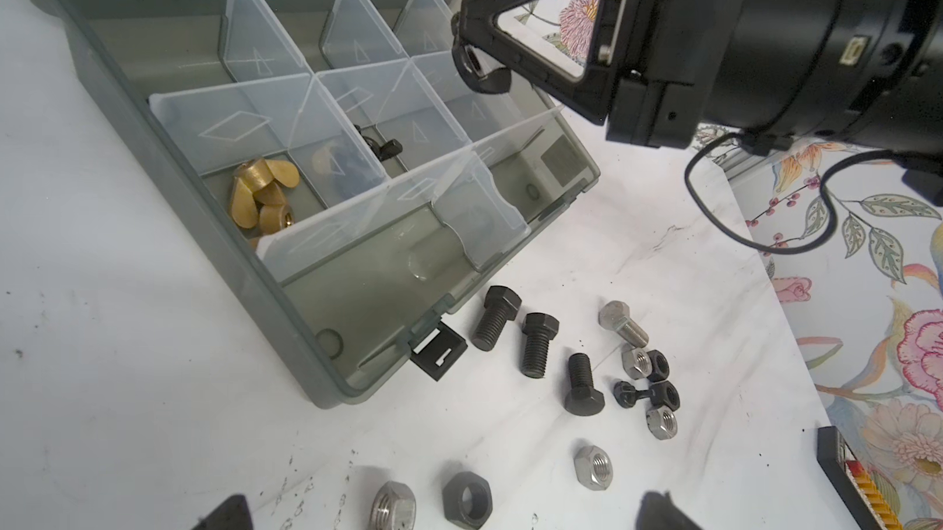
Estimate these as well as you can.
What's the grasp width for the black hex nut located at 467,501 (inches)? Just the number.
1.1
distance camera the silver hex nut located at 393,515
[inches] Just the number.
6.8
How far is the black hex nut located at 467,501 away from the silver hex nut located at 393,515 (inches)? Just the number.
2.0
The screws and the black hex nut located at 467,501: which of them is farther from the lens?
screws
